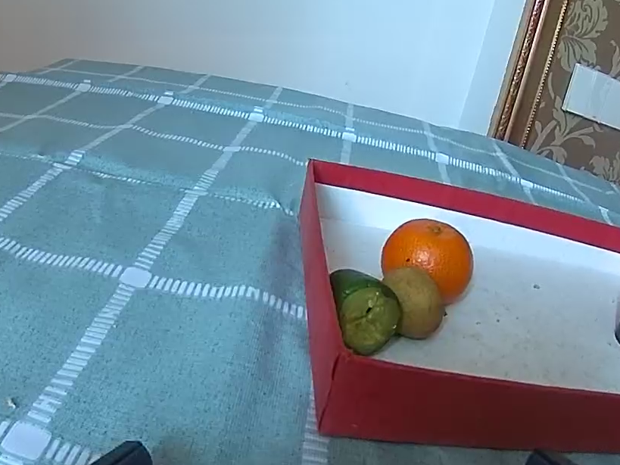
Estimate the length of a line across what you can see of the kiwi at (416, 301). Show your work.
Physical size ≈ 3.1 cm
Opposite edges: (406, 266), (427, 337)
Apparent size = √((427 - 406)² + (337 - 266)²) = 74 px
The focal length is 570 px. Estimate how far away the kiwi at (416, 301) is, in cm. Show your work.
Distance = focal length · physical size / apparent size = 570 · 3.1 / 74 = 23.9 cm
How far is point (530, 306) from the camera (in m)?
0.30
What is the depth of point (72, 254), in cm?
24.0
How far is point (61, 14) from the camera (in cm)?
69.7
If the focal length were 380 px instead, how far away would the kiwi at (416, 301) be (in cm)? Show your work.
Distance = focal length · physical size / apparent size = 380 · 3.1 / 74 = 15.9 cm
